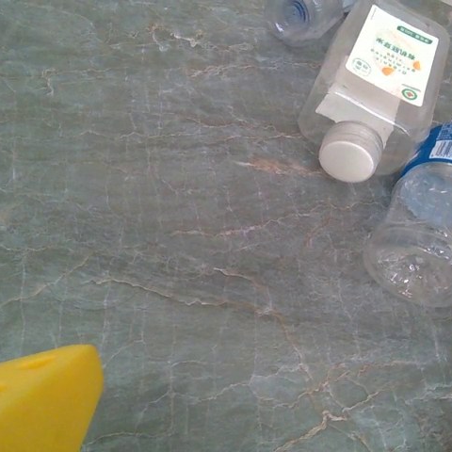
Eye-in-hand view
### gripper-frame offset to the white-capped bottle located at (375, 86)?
2.4in to the right, 1.9in up and 7.9in forward.

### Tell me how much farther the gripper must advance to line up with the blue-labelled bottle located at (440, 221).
About 5.1in.

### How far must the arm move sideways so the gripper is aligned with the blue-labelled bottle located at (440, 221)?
3.6in to the right.

